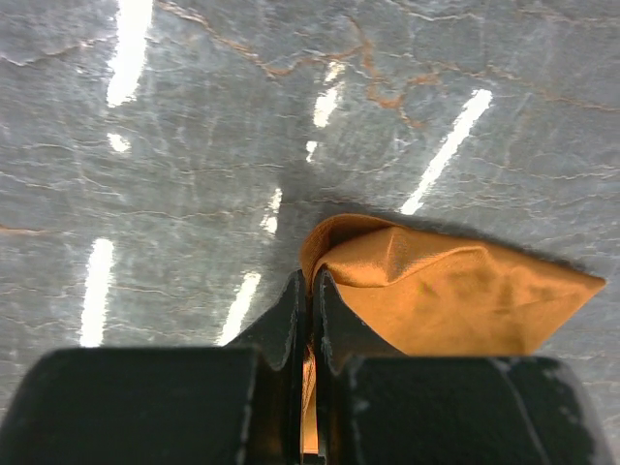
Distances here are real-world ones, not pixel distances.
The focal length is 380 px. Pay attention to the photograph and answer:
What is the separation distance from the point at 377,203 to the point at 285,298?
3.60 inches

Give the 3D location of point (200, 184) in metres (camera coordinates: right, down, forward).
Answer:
(-0.052, -0.022, 0.170)

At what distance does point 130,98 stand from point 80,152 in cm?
3.3

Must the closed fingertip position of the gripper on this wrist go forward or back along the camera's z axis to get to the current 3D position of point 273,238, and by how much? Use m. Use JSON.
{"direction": "forward", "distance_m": 0.044}

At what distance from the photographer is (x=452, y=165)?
18.1cm

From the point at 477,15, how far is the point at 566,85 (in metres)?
0.056

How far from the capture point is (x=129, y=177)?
0.164 meters

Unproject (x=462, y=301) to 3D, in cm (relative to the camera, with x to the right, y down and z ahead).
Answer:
(9.5, 4.4, 24.4)

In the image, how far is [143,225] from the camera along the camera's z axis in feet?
0.588

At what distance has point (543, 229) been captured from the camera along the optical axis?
213mm

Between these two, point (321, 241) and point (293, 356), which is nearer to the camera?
point (293, 356)

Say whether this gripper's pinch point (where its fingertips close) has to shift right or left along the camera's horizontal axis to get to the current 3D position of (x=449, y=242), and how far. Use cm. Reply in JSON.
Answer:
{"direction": "right", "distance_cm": 7.4}

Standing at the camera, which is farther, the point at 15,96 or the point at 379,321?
the point at 379,321

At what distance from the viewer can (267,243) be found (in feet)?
0.639

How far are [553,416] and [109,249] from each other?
0.195m

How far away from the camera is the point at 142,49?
0.446ft

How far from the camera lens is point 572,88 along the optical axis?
6.53 inches

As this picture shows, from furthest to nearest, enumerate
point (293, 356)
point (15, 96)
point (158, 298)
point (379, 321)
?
point (379, 321), point (158, 298), point (15, 96), point (293, 356)

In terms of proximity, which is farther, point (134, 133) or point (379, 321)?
point (379, 321)

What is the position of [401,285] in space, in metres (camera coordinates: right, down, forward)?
(0.051, 0.030, 0.225)

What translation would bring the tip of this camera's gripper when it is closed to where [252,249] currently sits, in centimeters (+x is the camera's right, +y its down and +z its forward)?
(-3.1, -1.1, 4.6)

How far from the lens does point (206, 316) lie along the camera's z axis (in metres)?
0.220

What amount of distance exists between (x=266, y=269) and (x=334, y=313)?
108mm

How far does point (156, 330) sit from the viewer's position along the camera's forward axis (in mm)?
222

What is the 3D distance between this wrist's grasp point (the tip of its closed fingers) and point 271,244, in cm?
5.2

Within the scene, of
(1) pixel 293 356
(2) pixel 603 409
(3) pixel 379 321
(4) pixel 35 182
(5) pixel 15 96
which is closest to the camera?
(1) pixel 293 356

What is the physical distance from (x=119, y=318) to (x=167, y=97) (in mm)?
131
